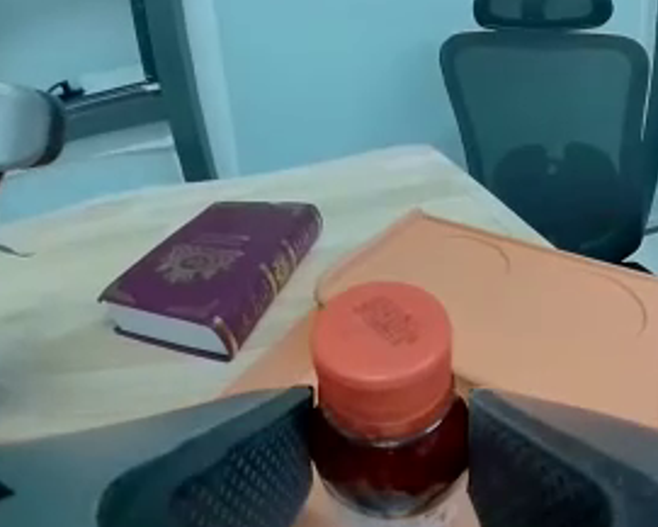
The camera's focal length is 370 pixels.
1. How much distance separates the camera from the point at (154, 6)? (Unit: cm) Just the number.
77.4
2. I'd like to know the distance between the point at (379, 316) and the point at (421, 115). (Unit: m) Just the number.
1.128
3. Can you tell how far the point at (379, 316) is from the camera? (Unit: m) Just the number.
0.100
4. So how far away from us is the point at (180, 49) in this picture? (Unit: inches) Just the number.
33.2
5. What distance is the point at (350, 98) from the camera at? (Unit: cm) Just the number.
103.8
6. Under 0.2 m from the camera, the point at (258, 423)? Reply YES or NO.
YES.
